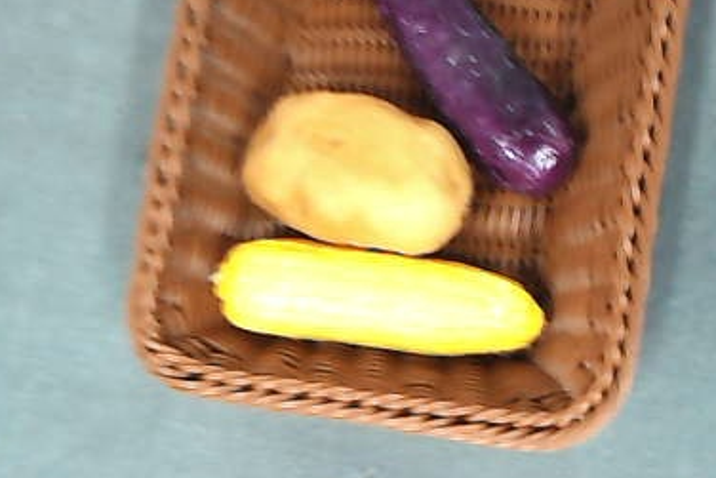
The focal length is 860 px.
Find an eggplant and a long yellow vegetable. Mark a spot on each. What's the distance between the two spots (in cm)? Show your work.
Eggplant: at (492, 99), depth ≈ 33.6 cm
Long yellow vegetable: at (301, 290), depth ≈ 33.3 cm
Difference in the image plane ≈ 10.5 cm
Depth difference = 33.6 - 33.3 = 0.3 cm
Distance = √(difference in the image plane² + depth difference²) = √(10.5² + 0.3²) = 10.5 cm
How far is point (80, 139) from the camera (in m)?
0.405
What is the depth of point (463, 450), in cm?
37.9
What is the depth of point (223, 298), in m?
0.343
